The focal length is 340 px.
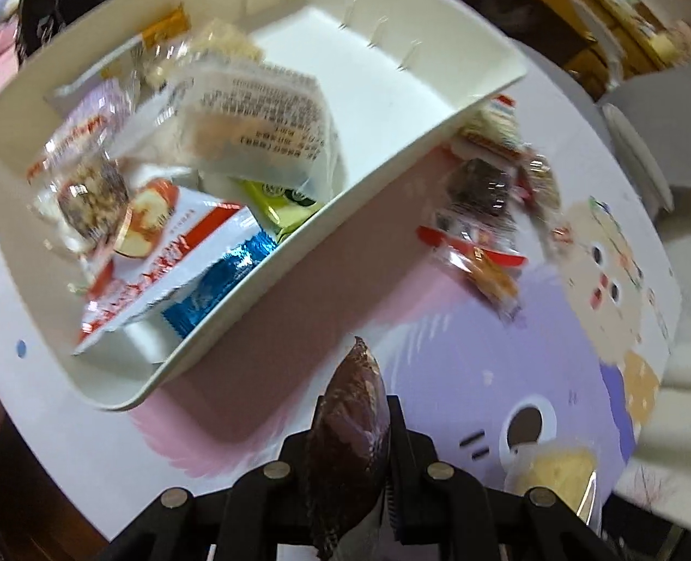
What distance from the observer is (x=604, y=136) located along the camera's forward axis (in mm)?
637

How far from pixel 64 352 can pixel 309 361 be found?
13.4cm

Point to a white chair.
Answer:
(681,134)

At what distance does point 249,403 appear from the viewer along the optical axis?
0.179m

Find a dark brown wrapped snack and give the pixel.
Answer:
(351, 422)

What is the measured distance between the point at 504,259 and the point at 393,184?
0.097 metres

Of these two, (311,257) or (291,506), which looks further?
(311,257)

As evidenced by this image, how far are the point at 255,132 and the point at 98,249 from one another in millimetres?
118

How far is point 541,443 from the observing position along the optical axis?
215 mm

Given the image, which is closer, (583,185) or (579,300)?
(579,300)

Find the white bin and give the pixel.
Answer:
(398, 161)

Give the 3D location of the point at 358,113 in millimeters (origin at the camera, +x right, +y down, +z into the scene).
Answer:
(9, -127, 233)

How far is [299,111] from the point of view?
167mm

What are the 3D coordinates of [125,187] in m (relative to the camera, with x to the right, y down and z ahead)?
(-0.137, -0.063, 0.172)

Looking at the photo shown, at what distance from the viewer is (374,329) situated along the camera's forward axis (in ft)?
0.668

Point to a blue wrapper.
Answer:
(223, 286)

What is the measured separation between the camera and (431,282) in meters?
0.218

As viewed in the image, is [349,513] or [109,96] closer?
[349,513]

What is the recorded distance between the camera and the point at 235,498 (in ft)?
0.201

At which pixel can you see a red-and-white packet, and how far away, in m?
[158, 264], 0.118 m

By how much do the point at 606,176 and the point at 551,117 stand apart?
10.1cm

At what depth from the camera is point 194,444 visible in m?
0.167
